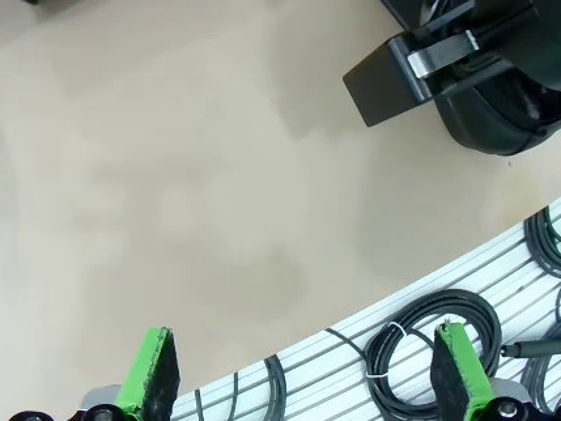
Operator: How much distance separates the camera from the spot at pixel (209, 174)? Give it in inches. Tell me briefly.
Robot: The distance between the lens and the spot at pixel (209, 174) is 13.3 inches.
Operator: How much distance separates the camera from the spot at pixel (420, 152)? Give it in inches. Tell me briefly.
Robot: The distance between the lens and the spot at pixel (420, 152) is 14.0 inches.
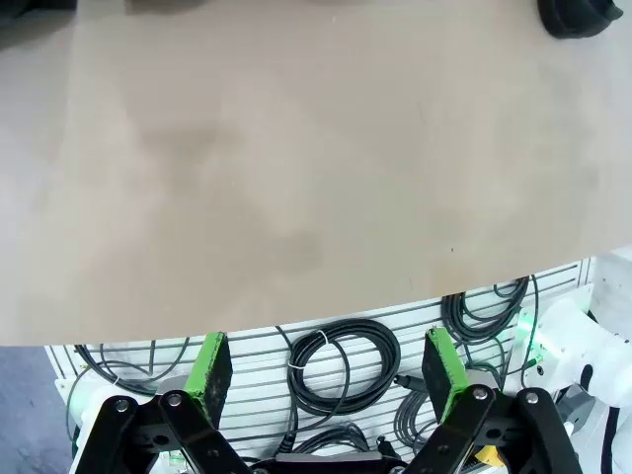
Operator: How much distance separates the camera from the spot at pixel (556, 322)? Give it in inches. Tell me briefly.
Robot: The distance between the lens and the spot at pixel (556, 322) is 22.0 inches.
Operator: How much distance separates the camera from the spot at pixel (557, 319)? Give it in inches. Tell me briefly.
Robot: The distance between the lens and the spot at pixel (557, 319) is 22.2 inches.
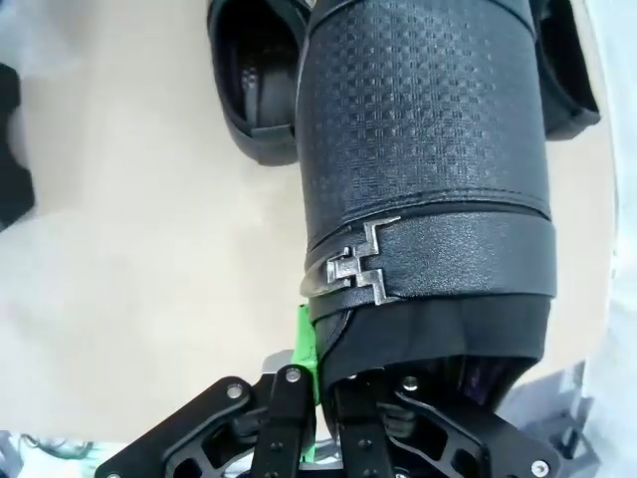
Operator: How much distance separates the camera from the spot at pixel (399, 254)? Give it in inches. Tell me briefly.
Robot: The distance between the lens and the spot at pixel (399, 254) is 3.7 inches.
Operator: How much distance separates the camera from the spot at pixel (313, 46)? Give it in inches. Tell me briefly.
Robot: The distance between the lens and the spot at pixel (313, 46) is 4.3 inches.
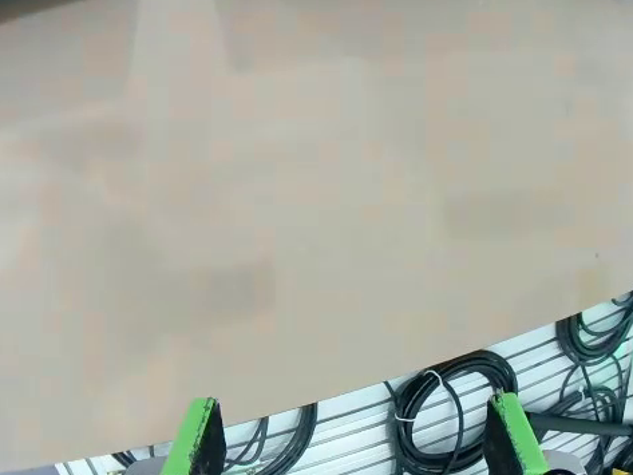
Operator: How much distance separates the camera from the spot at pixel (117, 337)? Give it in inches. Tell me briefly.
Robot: The distance between the lens and the spot at pixel (117, 337) is 12.0 inches.
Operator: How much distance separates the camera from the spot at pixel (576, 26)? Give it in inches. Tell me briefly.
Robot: The distance between the lens and the spot at pixel (576, 26) is 13.5 inches.
